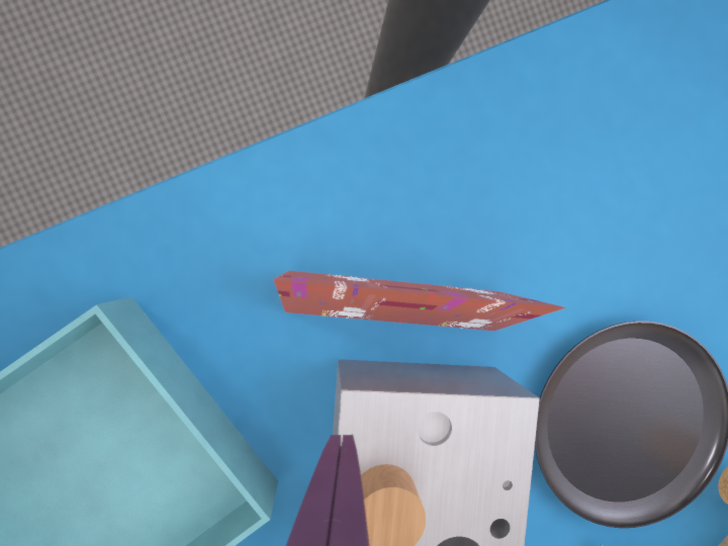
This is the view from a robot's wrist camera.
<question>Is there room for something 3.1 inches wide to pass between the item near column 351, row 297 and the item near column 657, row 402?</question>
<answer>No</answer>
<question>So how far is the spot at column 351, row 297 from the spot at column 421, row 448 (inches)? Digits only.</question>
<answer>3.5</answer>
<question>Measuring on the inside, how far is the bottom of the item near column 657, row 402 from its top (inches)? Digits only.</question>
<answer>0.3</answer>
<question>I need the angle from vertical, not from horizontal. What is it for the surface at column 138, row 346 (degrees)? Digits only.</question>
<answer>1</answer>
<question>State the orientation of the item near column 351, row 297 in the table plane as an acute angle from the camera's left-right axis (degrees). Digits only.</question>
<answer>6</answer>
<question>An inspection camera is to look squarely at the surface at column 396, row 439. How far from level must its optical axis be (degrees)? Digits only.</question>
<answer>90</answer>
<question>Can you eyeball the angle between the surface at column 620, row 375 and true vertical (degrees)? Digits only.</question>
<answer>90</answer>
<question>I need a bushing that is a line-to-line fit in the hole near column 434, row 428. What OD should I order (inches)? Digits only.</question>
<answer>0.7</answer>
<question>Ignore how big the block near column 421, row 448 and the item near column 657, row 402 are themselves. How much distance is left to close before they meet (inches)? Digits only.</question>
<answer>1.1</answer>
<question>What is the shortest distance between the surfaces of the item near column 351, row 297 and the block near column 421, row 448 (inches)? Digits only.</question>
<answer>1.0</answer>
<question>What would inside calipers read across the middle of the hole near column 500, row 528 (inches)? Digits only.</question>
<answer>0.5</answer>
